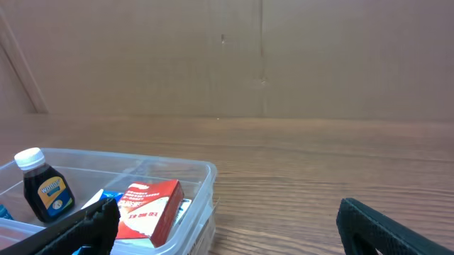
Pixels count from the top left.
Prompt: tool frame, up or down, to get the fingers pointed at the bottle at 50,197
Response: Down

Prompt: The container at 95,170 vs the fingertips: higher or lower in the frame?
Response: Higher

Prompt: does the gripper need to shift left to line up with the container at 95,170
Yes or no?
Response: Yes

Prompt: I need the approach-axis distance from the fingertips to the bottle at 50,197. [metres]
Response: 0.20 m

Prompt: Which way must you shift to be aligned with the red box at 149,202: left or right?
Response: Left

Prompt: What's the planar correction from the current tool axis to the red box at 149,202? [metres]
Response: Left by 0.09 m, down by 0.12 m

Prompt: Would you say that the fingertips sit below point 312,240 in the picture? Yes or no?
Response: No

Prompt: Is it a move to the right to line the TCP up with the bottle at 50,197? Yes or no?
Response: No

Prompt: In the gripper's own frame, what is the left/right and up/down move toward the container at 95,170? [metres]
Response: Left by 0.21 m, down by 0.14 m

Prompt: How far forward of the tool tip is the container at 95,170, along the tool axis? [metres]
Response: 0.23 m

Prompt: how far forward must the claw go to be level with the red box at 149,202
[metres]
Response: 0.13 m

